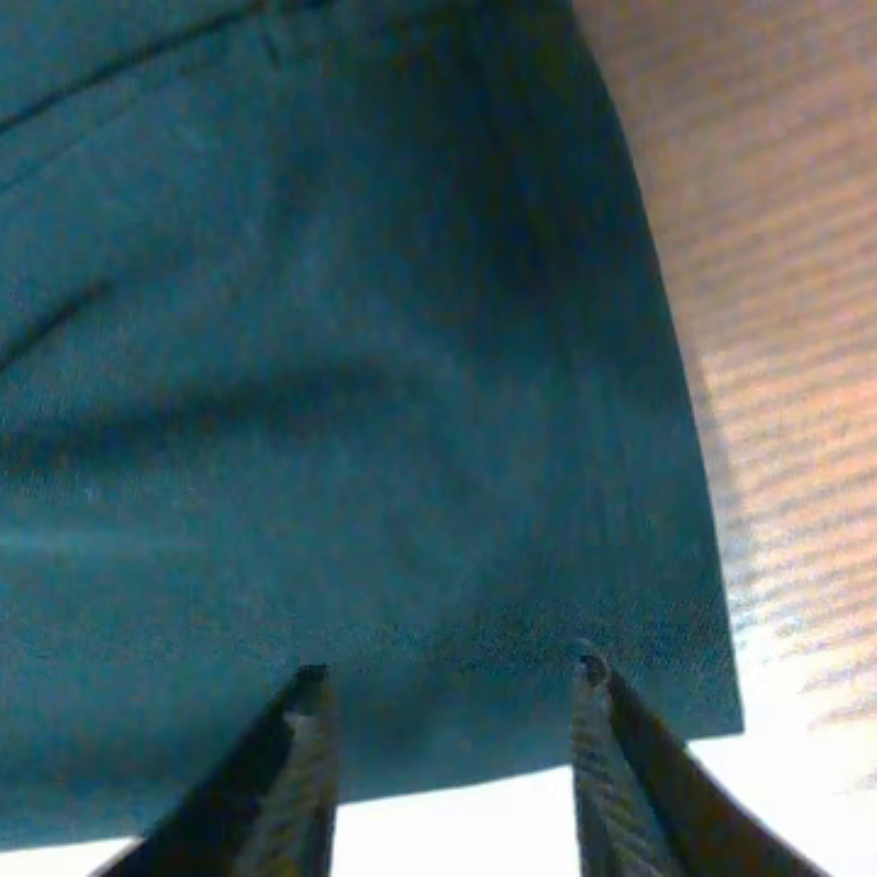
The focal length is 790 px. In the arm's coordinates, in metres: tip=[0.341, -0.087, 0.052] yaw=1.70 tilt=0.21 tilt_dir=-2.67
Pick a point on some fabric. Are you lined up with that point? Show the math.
Fabric: pixel (181, 390)
Going straight down, the gripper lands at: (472, 534)
Offset right in the picture ≈ -0.058 m
Offset up in the picture ≈ 0.028 m
Picture right, in the arm's axes = (cos(yaw), sin(yaw)) = (cos(1.70), sin(1.70)) = (-0.129, 0.992)
Picture up, in the arm's axes = (-sin(yaw), cos(yaw)) = (-0.992, -0.129)
Move = offset right × picture right + offset up × picture up = -0.058 × (-0.129, 0.992) + 0.028 × (-0.992, -0.129) = (-0.020, -0.061) m
Goal = tip + move = (0.341, -0.087) + (-0.020, -0.061) = (0.321, -0.148) m
Distance to move = √((-0.020)² + (-0.061)²) = 0.064 m
Lined up (within 0.02 m)? 0.064 ≥ 0.02, so no
